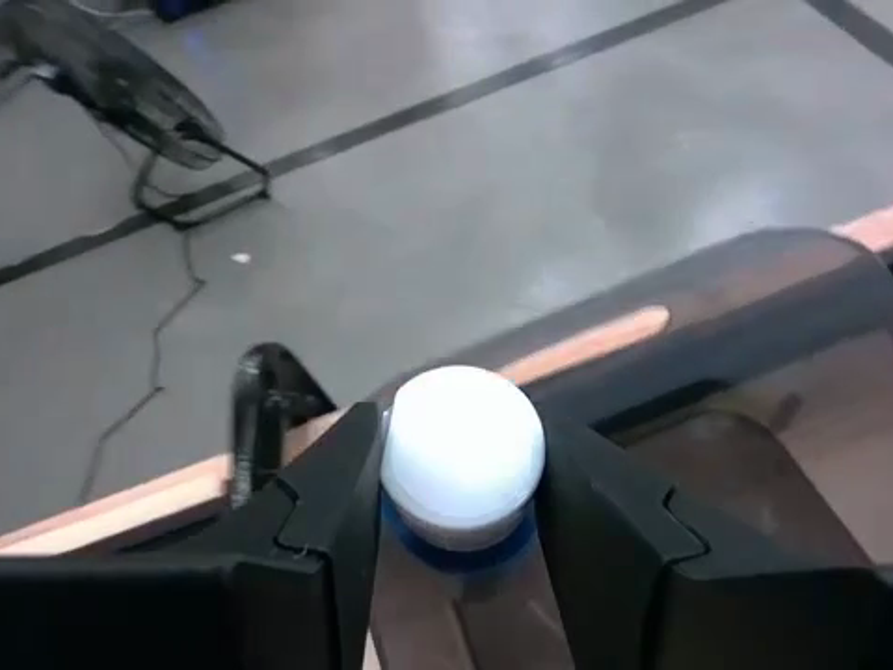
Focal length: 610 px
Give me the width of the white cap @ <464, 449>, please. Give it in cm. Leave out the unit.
2.4
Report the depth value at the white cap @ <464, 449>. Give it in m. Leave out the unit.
0.091
